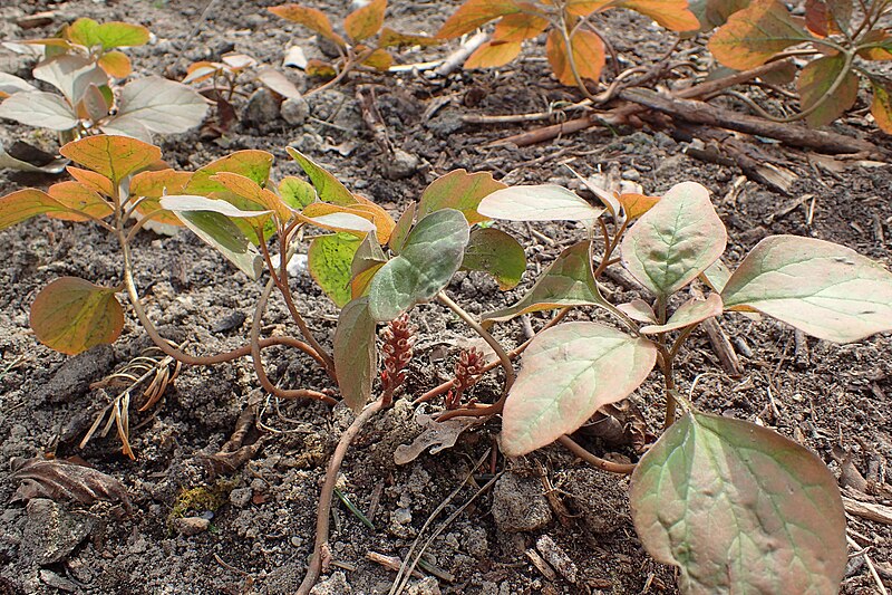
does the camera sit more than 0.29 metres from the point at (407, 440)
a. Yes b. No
a
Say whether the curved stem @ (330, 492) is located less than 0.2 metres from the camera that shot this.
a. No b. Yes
a
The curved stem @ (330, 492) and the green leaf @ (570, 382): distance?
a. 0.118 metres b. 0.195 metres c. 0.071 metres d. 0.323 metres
a
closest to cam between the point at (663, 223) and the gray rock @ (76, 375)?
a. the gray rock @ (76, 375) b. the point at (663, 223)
b
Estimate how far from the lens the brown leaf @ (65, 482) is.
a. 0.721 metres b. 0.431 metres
b
